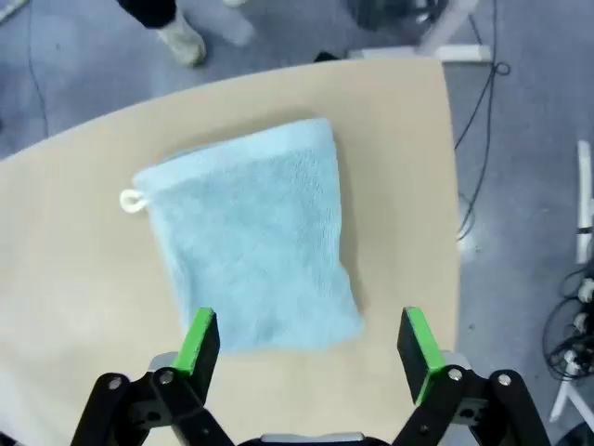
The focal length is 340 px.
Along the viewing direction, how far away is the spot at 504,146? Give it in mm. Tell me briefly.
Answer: 1053 millimeters.
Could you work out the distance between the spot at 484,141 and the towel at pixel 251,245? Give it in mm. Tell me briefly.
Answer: Looks like 1116 millimeters.
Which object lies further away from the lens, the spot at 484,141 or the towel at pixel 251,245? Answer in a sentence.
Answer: The more distant is the spot at 484,141.
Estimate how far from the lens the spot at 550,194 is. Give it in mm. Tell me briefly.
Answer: 1056 millimeters.
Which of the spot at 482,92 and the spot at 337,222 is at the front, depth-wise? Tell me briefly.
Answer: The spot at 337,222, by the look of it.
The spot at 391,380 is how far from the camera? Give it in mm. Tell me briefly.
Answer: About 307 millimeters from the camera.
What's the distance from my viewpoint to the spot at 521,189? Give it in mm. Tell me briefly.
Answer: 1075 millimeters from the camera.
